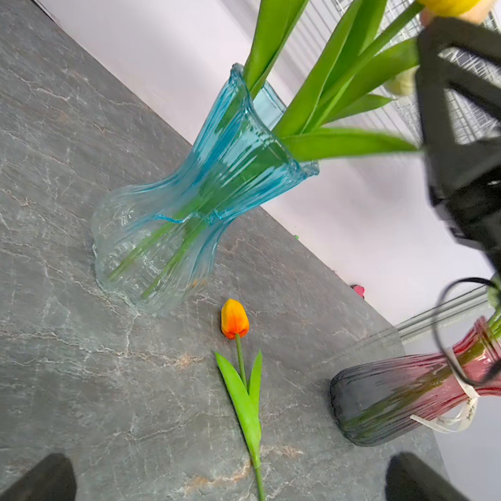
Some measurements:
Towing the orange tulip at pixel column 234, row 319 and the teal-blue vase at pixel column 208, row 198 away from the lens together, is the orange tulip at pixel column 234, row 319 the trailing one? no
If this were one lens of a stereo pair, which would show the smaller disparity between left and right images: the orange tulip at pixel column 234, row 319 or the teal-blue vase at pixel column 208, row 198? the orange tulip
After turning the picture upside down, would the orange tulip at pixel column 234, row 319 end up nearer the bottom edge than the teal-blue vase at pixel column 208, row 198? no
